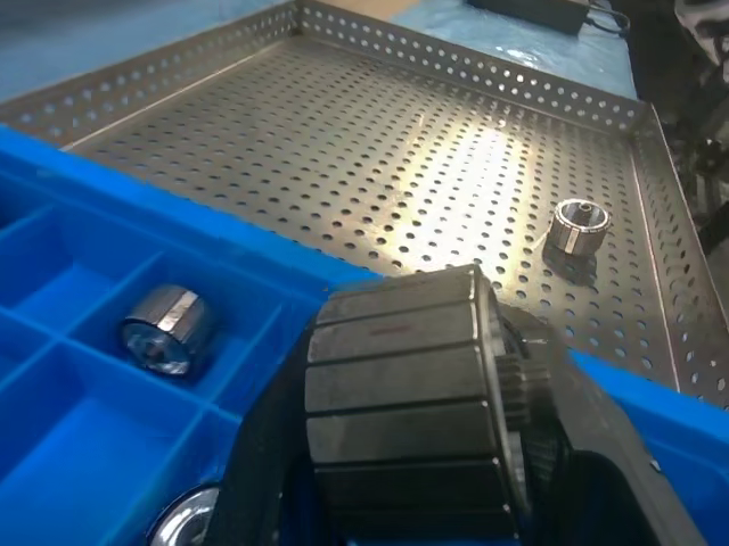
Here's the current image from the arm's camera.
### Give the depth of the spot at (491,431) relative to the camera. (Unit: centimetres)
About 5.8 centimetres.

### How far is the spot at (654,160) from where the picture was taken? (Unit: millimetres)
About 395 millimetres.

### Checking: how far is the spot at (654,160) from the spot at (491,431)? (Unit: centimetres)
About 43.4 centimetres.

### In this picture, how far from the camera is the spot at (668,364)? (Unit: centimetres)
About 24.7 centimetres.

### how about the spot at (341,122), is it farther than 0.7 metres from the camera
Nope.

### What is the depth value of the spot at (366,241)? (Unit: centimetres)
About 27.2 centimetres.

